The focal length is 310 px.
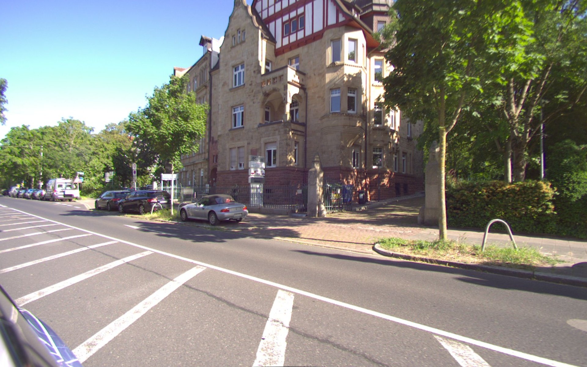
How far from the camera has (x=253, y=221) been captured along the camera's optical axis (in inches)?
627

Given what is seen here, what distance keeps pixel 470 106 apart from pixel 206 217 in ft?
34.7

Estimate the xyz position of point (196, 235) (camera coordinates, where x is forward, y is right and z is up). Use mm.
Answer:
(12209, -3701, -2048)

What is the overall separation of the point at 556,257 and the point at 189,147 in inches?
657

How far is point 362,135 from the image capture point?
22595mm

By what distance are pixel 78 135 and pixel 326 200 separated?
195 feet

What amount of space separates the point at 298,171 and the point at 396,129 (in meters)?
9.73

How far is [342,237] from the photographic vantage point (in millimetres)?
10736

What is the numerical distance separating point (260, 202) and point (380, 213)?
766 cm

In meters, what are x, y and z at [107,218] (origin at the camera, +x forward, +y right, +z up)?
(20.18, -12.00, -2.29)

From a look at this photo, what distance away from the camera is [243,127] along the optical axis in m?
25.5

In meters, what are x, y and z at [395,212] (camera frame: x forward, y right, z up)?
(18.04, 6.28, -1.73)

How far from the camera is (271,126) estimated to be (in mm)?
23323

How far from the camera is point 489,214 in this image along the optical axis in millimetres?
10472

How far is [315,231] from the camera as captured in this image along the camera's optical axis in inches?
493

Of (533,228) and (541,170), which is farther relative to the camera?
(541,170)

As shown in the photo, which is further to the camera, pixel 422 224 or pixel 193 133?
pixel 193 133

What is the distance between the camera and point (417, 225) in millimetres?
12712

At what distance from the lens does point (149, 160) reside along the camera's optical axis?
60.2m

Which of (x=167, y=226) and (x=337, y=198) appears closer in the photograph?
(x=167, y=226)

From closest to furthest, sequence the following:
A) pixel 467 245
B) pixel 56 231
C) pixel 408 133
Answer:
pixel 467 245 < pixel 56 231 < pixel 408 133

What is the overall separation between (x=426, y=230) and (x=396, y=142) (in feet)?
51.9

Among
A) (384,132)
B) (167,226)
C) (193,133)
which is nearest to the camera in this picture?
(167,226)
